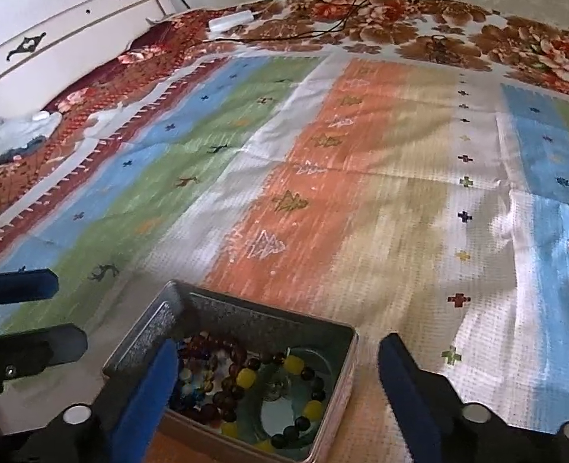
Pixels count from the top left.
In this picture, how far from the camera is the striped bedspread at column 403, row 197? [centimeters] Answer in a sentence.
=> The range from the camera to the striped bedspread at column 403, row 197 is 38.4 cm.
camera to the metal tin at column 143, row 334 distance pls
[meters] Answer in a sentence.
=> The metal tin at column 143, row 334 has a depth from the camera of 0.229 m.
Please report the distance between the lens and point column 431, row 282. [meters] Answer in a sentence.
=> Point column 431, row 282 appears at a camera distance of 0.301 m.
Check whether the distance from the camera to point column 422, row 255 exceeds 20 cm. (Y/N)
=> Y
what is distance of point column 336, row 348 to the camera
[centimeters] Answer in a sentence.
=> The range from the camera to point column 336, row 348 is 22.1 cm.
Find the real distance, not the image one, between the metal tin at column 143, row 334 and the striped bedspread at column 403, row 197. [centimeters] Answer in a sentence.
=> The striped bedspread at column 403, row 197 lies at a distance from the metal tin at column 143, row 334 of about 29.5 cm.
